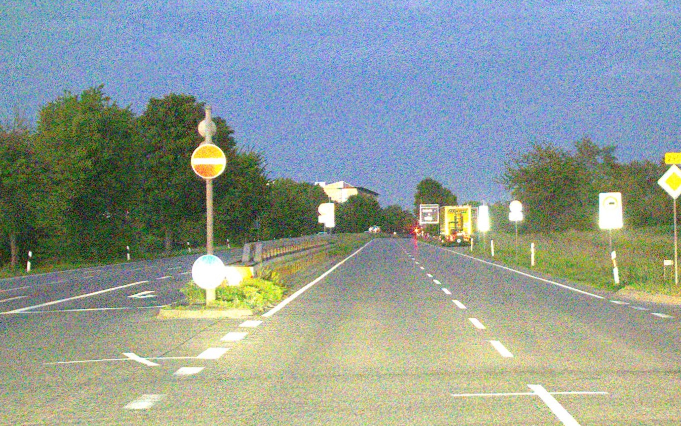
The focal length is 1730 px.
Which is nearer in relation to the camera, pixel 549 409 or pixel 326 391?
pixel 549 409

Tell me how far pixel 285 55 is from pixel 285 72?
334 mm

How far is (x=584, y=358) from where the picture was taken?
20.6 meters

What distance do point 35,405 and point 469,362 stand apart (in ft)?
21.0

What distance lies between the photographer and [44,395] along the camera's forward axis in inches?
628

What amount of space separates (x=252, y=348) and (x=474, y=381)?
504cm

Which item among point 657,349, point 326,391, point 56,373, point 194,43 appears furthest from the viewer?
point 194,43

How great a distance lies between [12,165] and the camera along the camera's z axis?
79.1 m

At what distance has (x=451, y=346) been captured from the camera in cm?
2273

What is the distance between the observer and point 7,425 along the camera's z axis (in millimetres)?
13471

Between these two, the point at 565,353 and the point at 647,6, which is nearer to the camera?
the point at 565,353

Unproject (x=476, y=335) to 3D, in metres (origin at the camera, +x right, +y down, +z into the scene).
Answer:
(1.95, 1.74, 24.82)

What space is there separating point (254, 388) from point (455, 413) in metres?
2.79

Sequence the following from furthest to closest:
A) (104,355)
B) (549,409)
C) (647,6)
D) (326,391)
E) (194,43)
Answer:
(647,6) > (194,43) > (104,355) > (326,391) > (549,409)

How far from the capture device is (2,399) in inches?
619

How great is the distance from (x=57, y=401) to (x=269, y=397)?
1.89m

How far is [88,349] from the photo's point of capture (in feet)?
72.7

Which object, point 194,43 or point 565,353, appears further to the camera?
point 194,43

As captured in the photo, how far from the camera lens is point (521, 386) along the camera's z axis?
17.0 metres

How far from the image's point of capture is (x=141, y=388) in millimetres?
16595

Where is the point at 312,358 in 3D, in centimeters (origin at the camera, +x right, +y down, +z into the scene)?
(-33, 169, 2033)

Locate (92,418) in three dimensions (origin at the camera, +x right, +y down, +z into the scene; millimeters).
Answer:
(-1985, 1629, 13931)

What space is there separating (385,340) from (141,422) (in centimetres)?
1036
